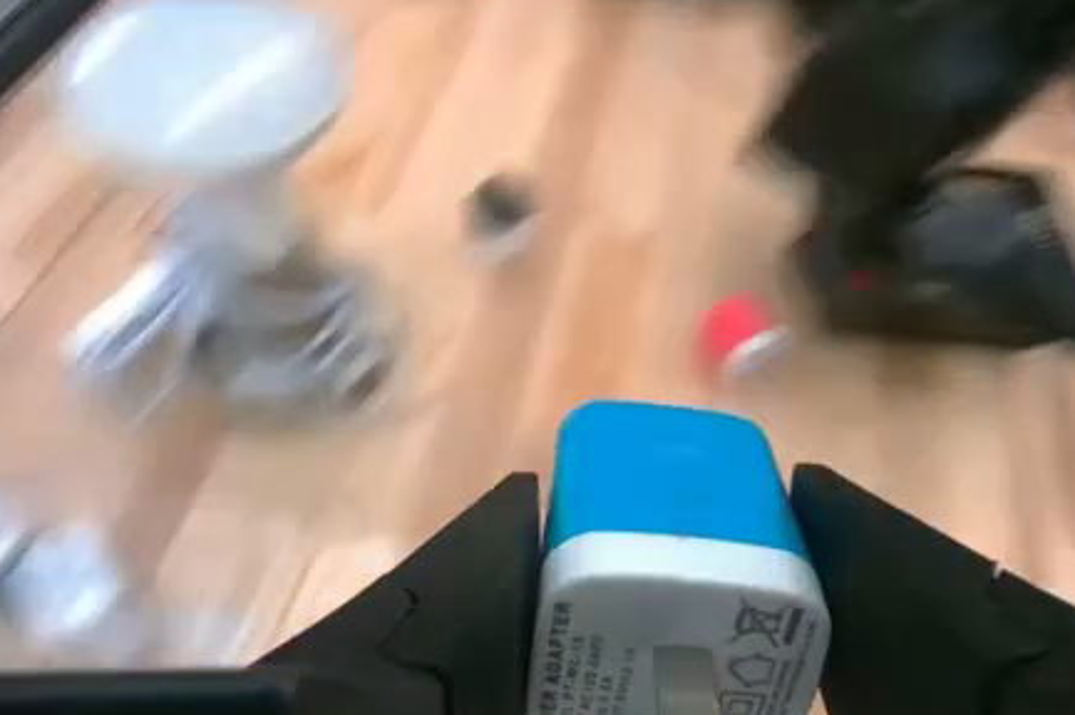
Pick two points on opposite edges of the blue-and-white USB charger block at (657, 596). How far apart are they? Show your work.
Physical size ≈ 3.1 cm
Edge pixels: (542, 583), (830, 618)
Size in pixels = √((830 - 542)² + (618 - 583)²) = 290 px
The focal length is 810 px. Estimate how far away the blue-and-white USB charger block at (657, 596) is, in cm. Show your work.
Depth = focal length · physical size / size in pixels = 810 · 3.1 / 290 = 8.7 cm
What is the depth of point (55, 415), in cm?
38.6
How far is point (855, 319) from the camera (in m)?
0.46
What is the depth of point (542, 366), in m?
0.44
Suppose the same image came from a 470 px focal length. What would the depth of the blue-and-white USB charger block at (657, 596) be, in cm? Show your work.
Depth = focal length · physical size / size in pixels = 470 · 3.1 / 290 = 5.0 cm
